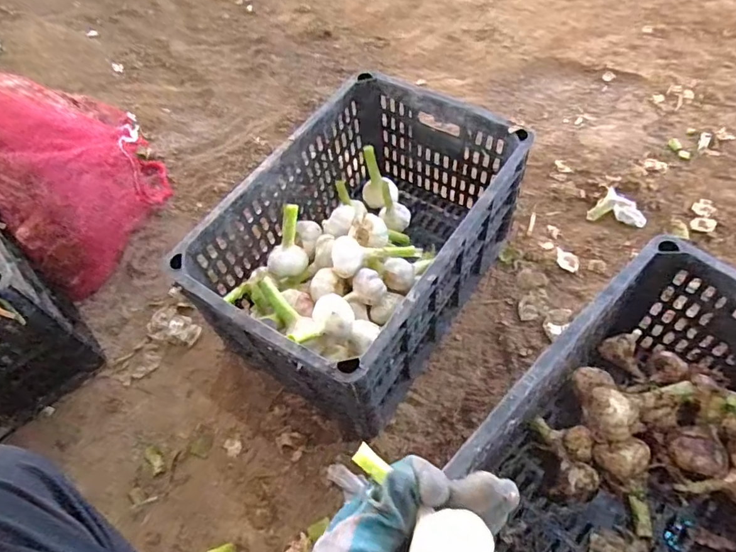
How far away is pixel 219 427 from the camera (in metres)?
0.737

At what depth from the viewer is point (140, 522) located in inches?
26.17

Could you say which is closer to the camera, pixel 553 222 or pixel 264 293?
pixel 264 293

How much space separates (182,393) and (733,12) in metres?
1.483

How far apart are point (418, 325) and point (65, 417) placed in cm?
53.4

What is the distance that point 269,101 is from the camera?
1178mm

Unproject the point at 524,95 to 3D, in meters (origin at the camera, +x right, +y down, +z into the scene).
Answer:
(0.340, -0.392, 1.092)

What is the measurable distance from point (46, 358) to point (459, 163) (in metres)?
0.674

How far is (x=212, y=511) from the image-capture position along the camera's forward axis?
0.676 metres

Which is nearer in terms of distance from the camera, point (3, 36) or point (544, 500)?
point (544, 500)

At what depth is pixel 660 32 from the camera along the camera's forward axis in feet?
3.947

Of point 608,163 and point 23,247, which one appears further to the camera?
point 608,163

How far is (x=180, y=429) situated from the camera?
2.493ft

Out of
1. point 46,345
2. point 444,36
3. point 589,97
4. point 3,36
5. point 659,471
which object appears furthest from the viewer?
point 3,36

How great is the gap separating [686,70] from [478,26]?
0.473 metres

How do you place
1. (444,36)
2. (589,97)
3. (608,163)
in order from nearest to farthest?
(608,163), (589,97), (444,36)

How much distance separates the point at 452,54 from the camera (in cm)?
120.7

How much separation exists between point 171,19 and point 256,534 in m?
1.430

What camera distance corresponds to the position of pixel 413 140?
0.835 metres

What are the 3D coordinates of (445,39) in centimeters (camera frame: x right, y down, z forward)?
(19.1, -57.9, 123.5)

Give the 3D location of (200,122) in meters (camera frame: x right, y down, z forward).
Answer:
(-0.375, -0.344, 1.145)

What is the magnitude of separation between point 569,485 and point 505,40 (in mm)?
1003

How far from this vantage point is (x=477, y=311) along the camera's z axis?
80.0 centimetres
